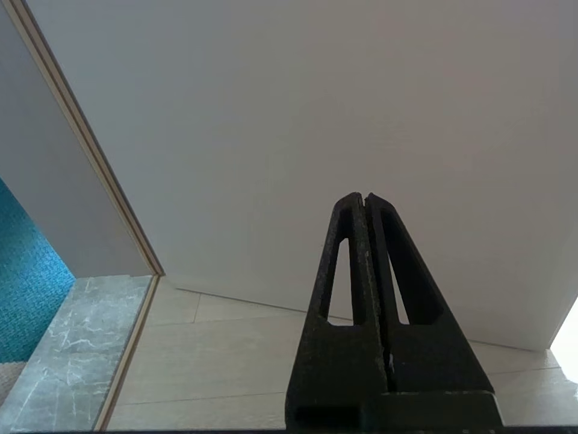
deeper of the spot at pixel 291,179 and the spot at pixel 91,175	the spot at pixel 91,175
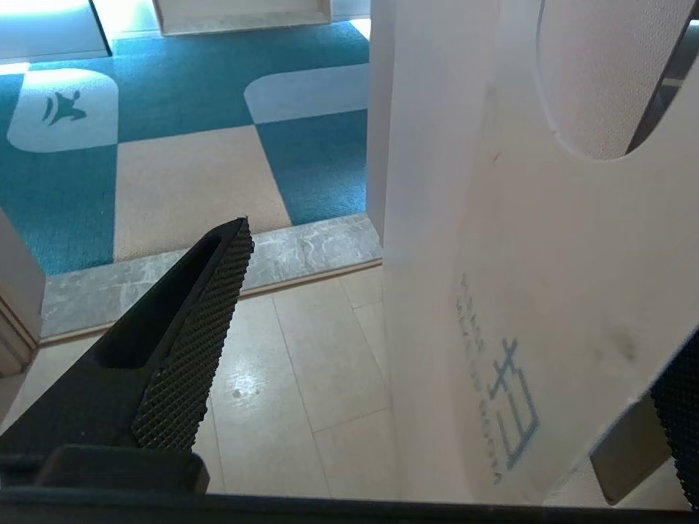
deeper of the spot at pixel 52,152 and the spot at pixel 149,77	the spot at pixel 149,77
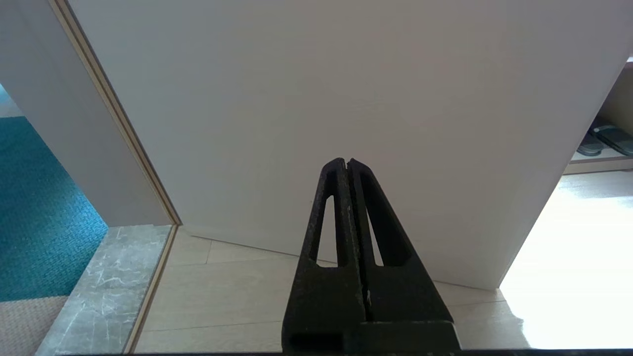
deeper of the spot at pixel 249,296 and the spot at pixel 432,129	the spot at pixel 249,296
